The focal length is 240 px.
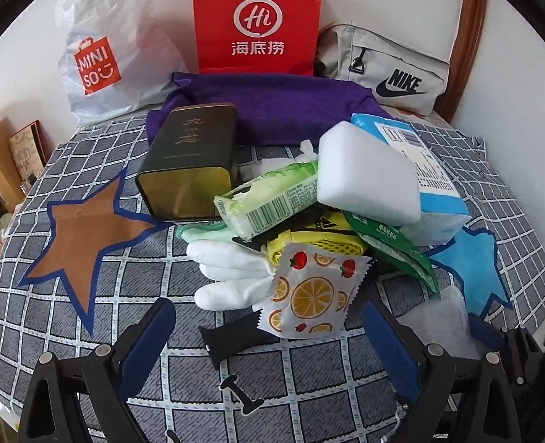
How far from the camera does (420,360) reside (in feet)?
0.192

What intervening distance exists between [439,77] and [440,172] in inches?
16.90

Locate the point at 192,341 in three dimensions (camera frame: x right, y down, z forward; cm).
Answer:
(-5.6, 8.3, 14.1)

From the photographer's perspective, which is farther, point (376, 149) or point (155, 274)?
point (155, 274)

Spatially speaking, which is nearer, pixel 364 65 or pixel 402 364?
pixel 402 364

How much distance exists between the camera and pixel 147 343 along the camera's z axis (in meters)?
0.075

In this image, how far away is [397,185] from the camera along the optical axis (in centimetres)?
14.3

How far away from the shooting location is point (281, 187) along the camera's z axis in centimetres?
14.7

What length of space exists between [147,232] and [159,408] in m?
0.151

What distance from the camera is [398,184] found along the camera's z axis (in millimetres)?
143

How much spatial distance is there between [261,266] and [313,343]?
6.6 cm

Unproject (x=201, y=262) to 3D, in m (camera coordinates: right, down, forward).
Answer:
(-0.048, 0.027, 0.152)

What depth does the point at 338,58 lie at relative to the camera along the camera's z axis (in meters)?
0.388

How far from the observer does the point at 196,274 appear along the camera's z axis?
17.5cm

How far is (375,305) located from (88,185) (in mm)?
326

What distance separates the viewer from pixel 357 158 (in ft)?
0.427

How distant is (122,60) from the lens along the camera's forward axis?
24.8 cm

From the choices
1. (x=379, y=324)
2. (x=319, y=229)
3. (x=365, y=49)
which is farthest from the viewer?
(x=365, y=49)

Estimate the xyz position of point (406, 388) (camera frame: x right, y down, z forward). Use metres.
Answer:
(0.049, 0.059, 0.058)

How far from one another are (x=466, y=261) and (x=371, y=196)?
17.8cm

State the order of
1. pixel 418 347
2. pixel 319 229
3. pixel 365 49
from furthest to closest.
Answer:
pixel 365 49 > pixel 319 229 > pixel 418 347

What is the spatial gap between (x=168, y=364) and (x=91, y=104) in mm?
446
